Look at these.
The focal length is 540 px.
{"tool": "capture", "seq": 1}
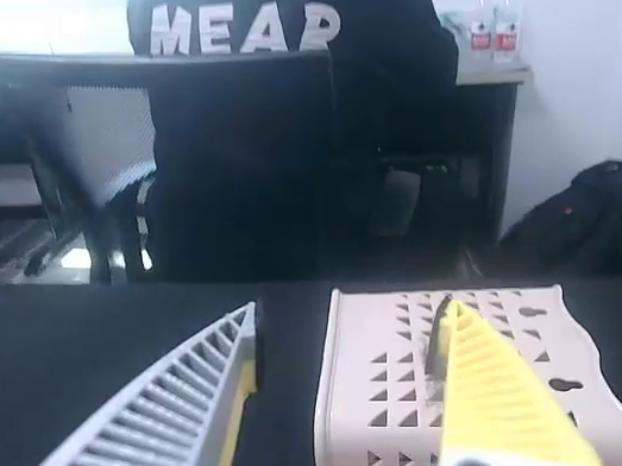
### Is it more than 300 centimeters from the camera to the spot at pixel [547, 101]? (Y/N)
N

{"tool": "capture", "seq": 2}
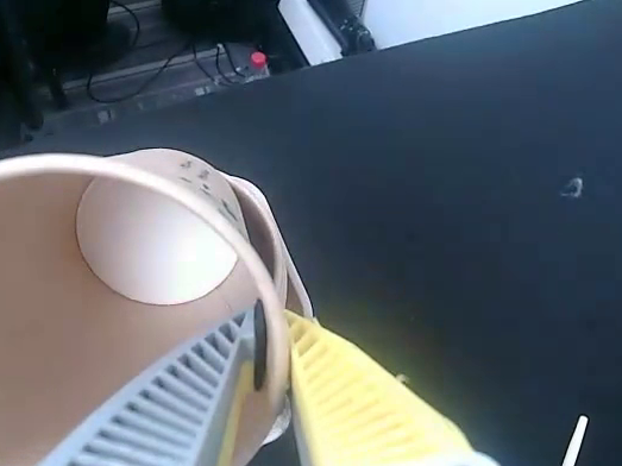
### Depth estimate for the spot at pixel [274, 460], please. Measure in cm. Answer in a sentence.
The camera depth at the spot at pixel [274, 460] is 30.4 centimeters.

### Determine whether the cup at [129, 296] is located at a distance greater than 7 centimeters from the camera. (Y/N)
Y

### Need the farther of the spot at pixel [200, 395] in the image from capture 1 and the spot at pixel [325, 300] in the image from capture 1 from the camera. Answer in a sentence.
Comparing how far the spot at pixel [200, 395] in the image from capture 1 and the spot at pixel [325, 300] in the image from capture 1 are from the camera, the farther is the spot at pixel [325, 300] in the image from capture 1.

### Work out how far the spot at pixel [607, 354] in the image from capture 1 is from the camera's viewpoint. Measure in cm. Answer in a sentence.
From the lens, the spot at pixel [607, 354] in the image from capture 1 is about 43.0 centimeters away.

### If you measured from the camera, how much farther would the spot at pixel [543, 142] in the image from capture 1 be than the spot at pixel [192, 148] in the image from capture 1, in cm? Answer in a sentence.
The distance from the camera to the spot at pixel [543, 142] in the image from capture 1 exceeds that to the spot at pixel [192, 148] in the image from capture 1 by 60.8 centimeters.

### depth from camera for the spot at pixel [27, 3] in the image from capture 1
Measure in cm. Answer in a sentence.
Along the camera's viewing axis, the spot at pixel [27, 3] in the image from capture 1 is 175.7 centimeters out.

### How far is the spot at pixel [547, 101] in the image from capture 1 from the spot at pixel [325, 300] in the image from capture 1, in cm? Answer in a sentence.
Between the spot at pixel [547, 101] in the image from capture 1 and the spot at pixel [325, 300] in the image from capture 1, the distance is 98.8 centimeters.

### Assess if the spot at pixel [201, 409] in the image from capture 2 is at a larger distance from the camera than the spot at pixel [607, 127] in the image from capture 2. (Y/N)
N

